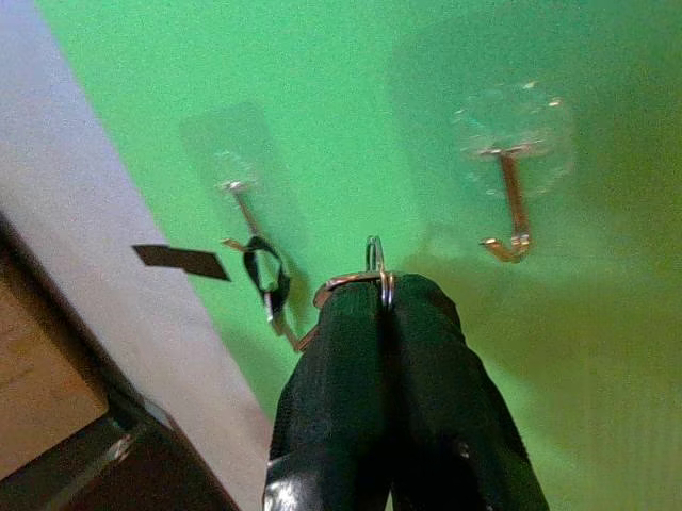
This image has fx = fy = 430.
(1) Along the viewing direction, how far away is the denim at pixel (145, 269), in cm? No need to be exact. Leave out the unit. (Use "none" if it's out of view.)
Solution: none
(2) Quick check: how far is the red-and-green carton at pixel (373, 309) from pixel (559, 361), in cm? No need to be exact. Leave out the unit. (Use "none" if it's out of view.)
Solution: none
(3) Pixel (179, 23) or pixel (72, 22), which one's closer?
Solution: pixel (179, 23)
(4) how far pixel (90, 402) from pixel (373, 29)
Give it in cm. No need to be exact. Leave out the unit.
Solution: 67
(5) empty hook visible?
Solution: Yes.
